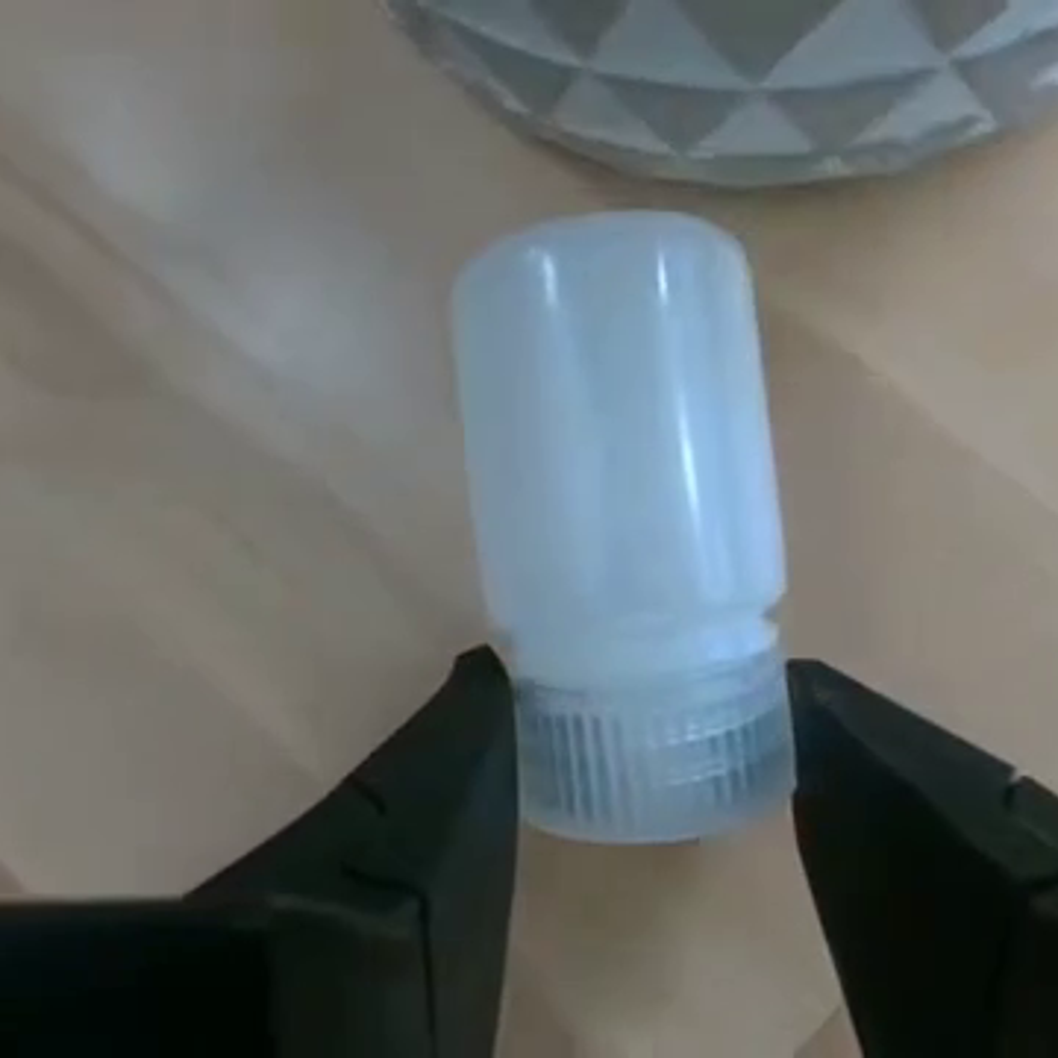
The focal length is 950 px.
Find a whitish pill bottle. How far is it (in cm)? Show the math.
Location: (618, 412)
Edges: (589, 214), (668, 841)
Size in pixels = sqrt((668 - 589)^2 + (841 - 214)^2) = 632 px
Real size: about 6.5 cm
Depth = focal length * real size / size in pixels = 950 * 6.5 / 632 = 9.8 cm
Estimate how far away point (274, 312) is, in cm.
14.2
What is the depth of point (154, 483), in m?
0.144
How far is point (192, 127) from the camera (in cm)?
14.7
